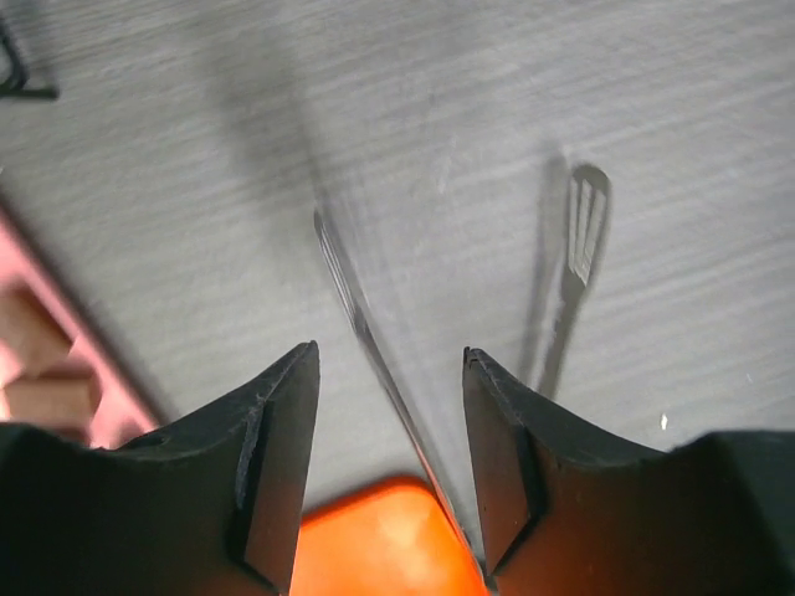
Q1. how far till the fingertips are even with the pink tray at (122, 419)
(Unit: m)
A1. 0.029 m

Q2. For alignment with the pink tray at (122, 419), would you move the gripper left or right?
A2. left

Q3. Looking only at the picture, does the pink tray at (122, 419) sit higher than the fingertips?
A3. no

